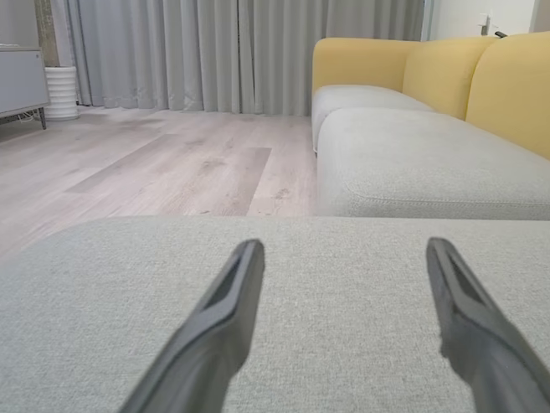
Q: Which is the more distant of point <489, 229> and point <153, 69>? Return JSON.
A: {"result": "point <153, 69>"}
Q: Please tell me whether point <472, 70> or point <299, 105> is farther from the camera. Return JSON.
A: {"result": "point <299, 105>"}
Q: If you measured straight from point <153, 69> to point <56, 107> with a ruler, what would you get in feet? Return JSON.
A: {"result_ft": 3}
